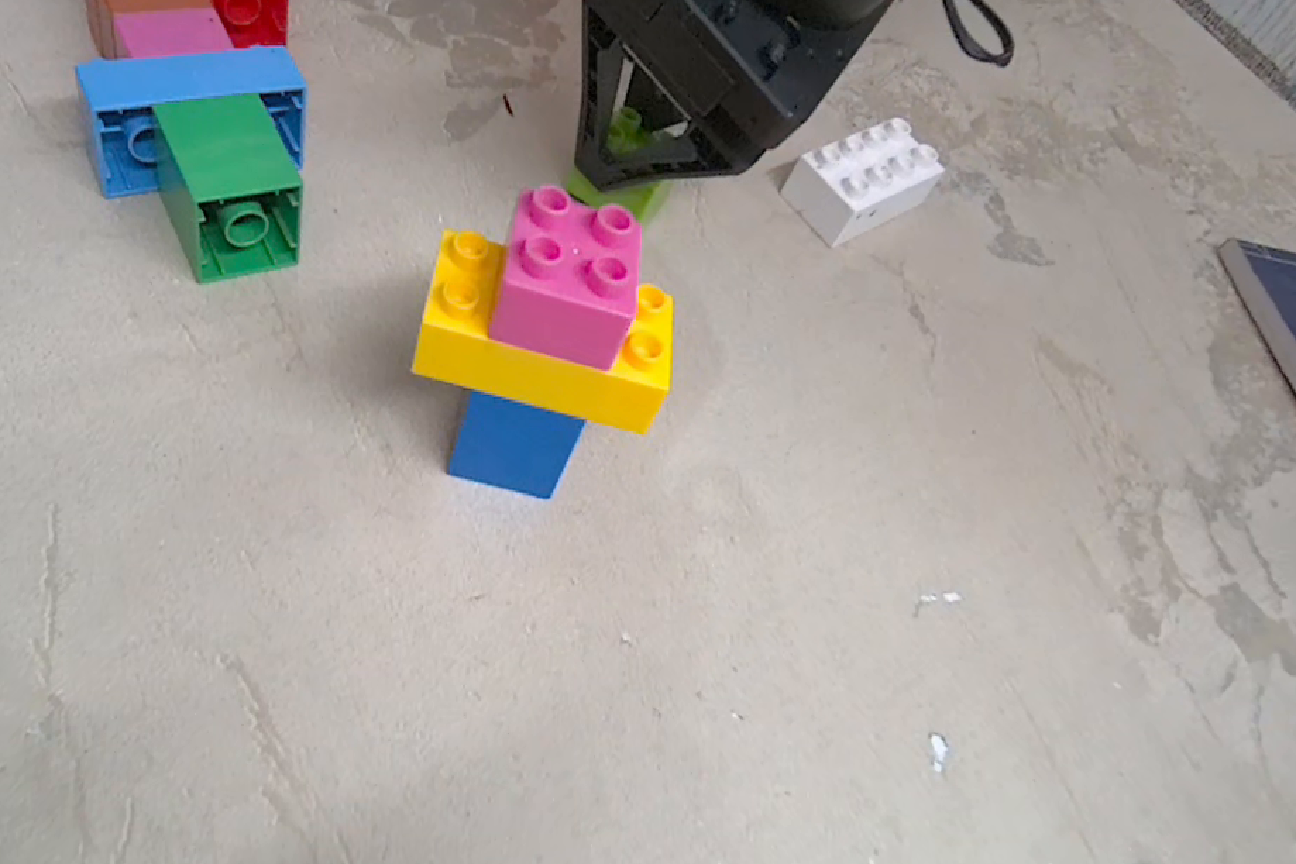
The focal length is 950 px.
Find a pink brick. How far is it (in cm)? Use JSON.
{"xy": [567, 295], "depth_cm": 21.4}
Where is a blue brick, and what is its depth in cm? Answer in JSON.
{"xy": [521, 443], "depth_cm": 25.7}
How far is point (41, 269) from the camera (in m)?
0.27
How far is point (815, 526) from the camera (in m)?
0.30
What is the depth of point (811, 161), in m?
0.37
